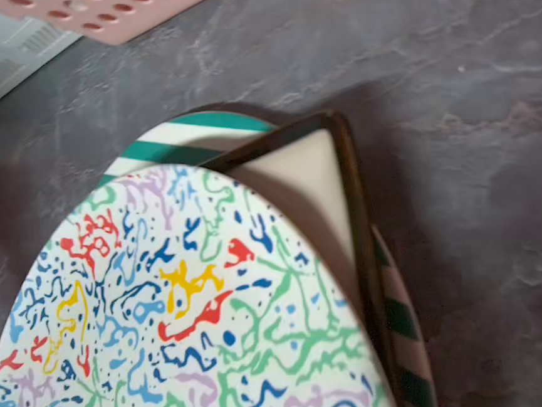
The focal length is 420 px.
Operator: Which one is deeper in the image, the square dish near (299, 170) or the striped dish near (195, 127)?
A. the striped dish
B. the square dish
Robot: A. the striped dish
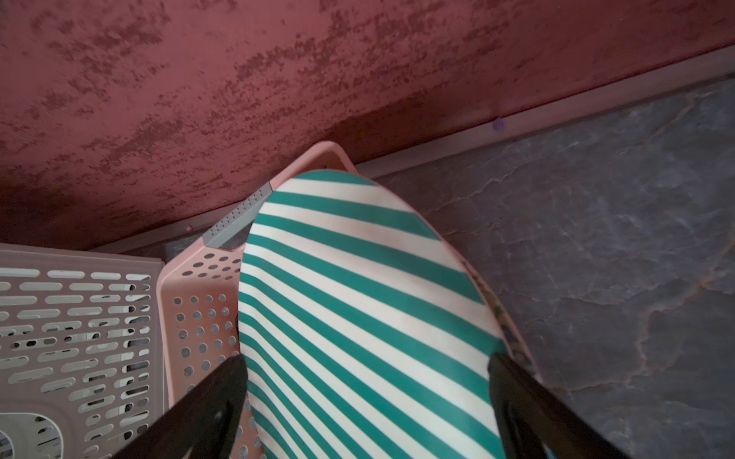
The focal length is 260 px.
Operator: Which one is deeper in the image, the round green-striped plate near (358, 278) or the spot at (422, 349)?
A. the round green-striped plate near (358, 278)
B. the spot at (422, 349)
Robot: A. the round green-striped plate near (358, 278)
